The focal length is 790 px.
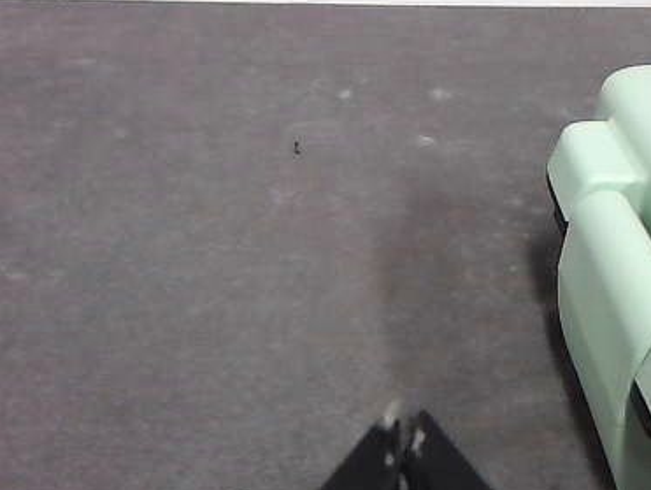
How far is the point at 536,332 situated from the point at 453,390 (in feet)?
0.161

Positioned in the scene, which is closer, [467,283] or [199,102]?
[467,283]

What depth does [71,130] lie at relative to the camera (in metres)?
0.477

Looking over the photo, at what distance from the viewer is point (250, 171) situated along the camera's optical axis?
43.3 centimetres

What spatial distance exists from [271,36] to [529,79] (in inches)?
7.92

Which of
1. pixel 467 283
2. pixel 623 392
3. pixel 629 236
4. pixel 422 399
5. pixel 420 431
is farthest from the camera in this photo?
pixel 467 283

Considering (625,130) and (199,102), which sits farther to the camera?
(199,102)

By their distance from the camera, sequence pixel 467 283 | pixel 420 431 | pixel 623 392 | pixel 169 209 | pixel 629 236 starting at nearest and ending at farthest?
pixel 420 431 → pixel 623 392 → pixel 629 236 → pixel 467 283 → pixel 169 209

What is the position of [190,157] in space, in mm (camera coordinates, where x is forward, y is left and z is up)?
(448, 74, 48)

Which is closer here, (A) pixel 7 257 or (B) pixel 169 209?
(A) pixel 7 257

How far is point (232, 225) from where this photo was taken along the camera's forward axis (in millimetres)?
388

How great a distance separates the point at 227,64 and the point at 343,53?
3.30 inches

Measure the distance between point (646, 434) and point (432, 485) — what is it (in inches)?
5.89

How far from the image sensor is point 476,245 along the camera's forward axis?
370 mm

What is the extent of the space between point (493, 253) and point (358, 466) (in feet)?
0.897

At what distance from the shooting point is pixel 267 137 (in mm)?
468

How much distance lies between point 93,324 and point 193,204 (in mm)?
96

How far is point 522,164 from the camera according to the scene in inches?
17.21

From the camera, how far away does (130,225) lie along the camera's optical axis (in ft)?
1.280

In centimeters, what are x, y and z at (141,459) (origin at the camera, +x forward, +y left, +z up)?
(26.9, 6.0, -7.0)

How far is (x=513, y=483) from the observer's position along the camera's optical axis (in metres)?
0.253

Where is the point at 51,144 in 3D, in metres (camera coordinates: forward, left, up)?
(0.462, 0.151, 0.056)

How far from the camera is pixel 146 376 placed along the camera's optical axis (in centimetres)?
30.2
